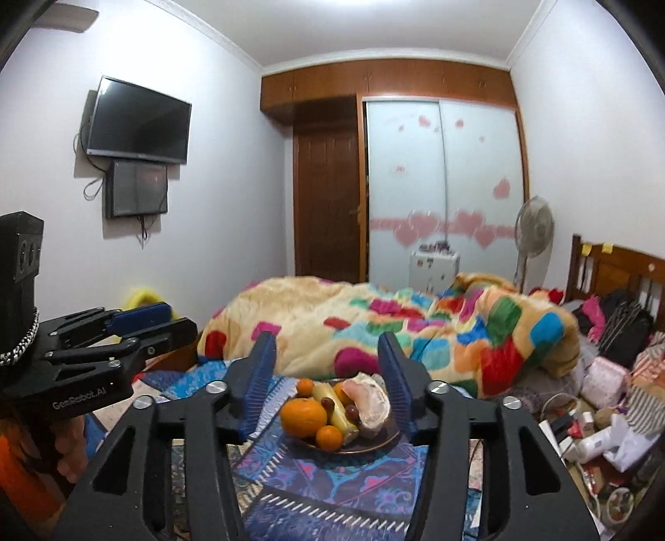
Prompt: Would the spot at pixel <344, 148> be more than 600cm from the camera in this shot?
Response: nope

